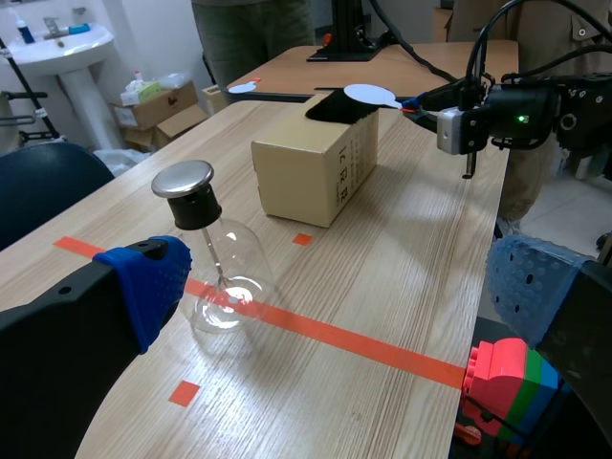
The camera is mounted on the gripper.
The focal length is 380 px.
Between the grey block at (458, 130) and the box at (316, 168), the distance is 15cm.
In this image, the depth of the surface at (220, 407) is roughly 30cm.
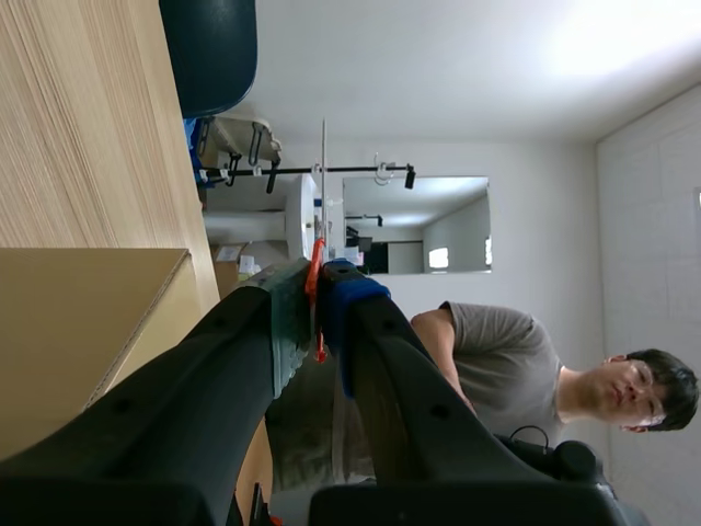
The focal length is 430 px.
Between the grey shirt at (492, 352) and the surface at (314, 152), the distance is 174cm.
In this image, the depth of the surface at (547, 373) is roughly 99cm.
